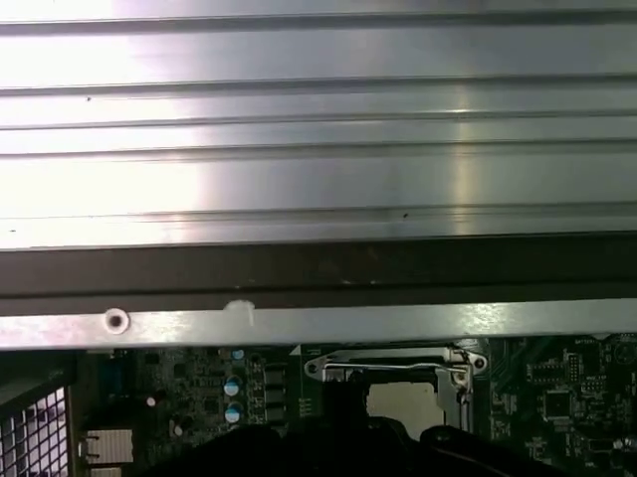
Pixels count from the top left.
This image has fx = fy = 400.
Q1. How distant is the case wall at (x=318, y=267) from the cpu at (x=403, y=398)?
A1. Approximately 0.173 m.

Q2. what is distance of the case wall at (x=318, y=267) to the camera
A2. It's 0.071 m away.

Q3. Could you estimate how far the cpu at (x=403, y=398) is from the camera?
A3. Maybe 0.216 m.

Q4. What is the direct line distance between the spot at pixel (x=160, y=212) and the spot at pixel (x=70, y=391)?
A4. Close to 0.107 m.

Q5. What's farther from the viewpoint: the spot at pixel (x=70, y=391) or the spot at pixel (x=549, y=200)?
A5. My answer is the spot at pixel (x=549, y=200).

Q6. What's the camera depth reading for the spot at pixel (x=471, y=86)?
A6. About 0.236 m.

Q7. Depth to the spot at pixel (x=576, y=137), please.
A7. The depth is 0.242 m.

